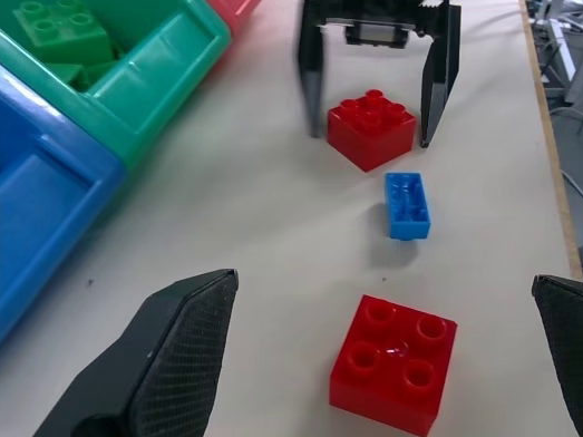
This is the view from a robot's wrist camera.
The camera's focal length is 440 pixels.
Prompt: How wide is the blue block at (408, 216), for grasping purposes in inches?
Response: 0.6 inches

Prompt: I'd like the distance from the camera to the blue block at (408, 216). [inches]
Response: 7.0 inches

